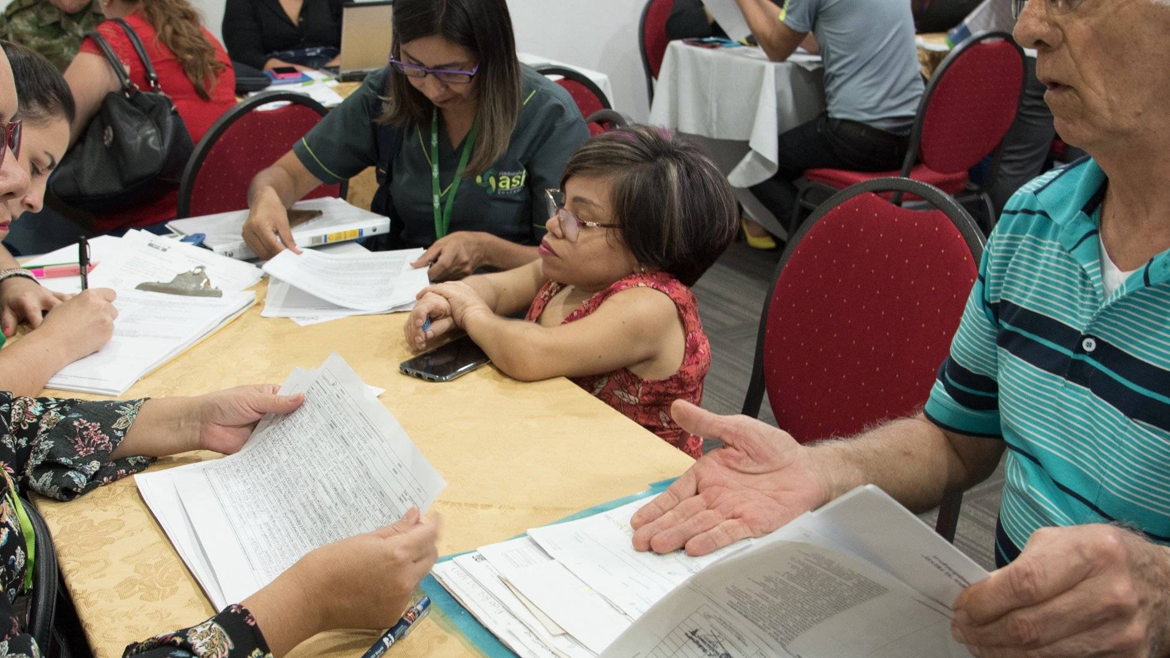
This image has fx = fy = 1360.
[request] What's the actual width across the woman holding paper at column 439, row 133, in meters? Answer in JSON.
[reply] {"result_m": 0.343}
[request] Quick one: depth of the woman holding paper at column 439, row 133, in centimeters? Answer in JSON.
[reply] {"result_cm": 214.0}
